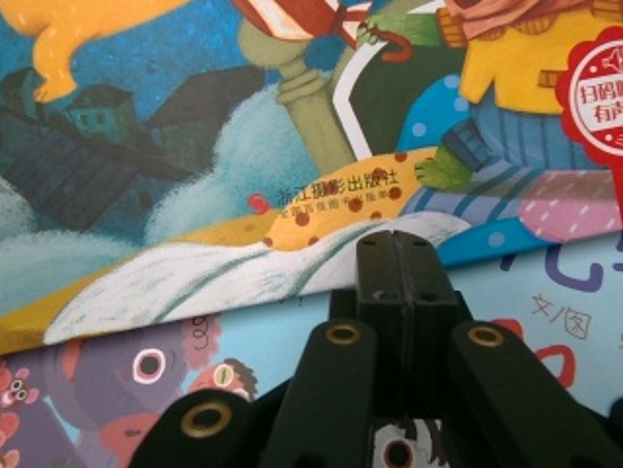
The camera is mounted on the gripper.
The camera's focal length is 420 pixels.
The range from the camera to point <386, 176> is 12.5 cm.
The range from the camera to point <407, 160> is 12.5 cm.
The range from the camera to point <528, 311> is 10.6 cm.
